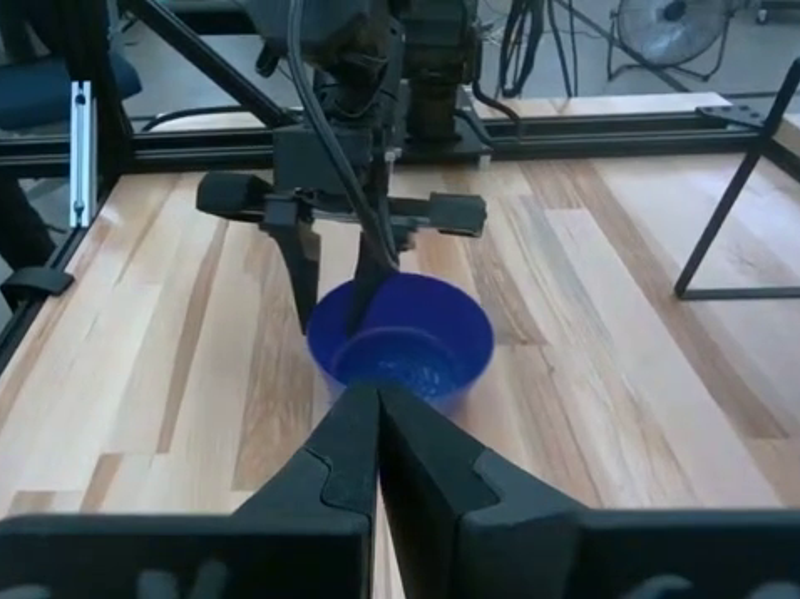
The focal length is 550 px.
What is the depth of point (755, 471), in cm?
31.3
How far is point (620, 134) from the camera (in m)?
0.620
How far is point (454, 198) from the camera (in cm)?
31.7
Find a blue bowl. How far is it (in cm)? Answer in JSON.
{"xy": [422, 343], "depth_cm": 37.1}
